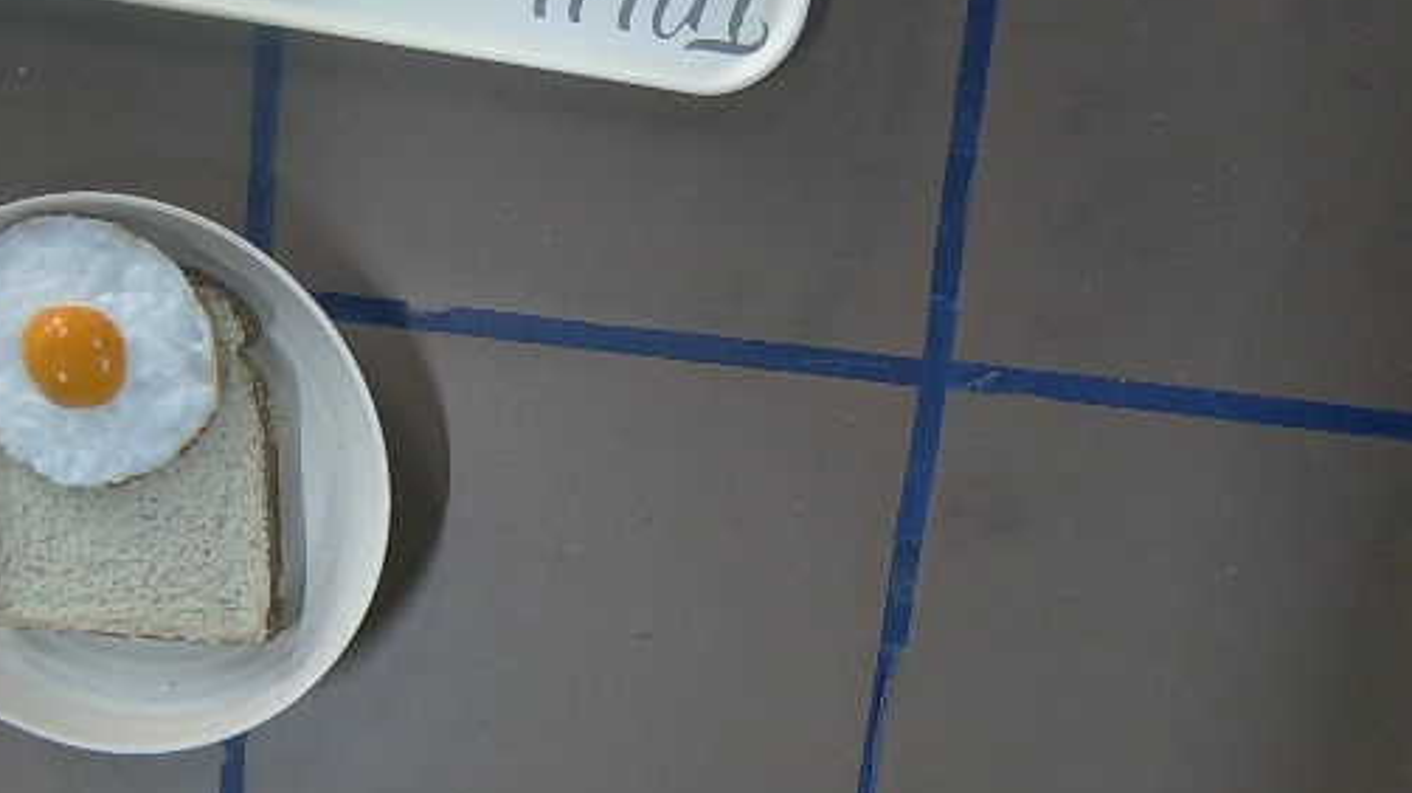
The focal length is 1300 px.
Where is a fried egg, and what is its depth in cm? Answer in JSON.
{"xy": [85, 341], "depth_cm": 44.5}
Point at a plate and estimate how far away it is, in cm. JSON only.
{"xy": [97, 693], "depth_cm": 49.4}
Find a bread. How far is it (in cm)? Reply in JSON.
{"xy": [167, 552], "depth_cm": 47.4}
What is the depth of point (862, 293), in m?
0.464
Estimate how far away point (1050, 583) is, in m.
0.482
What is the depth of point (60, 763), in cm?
51.1
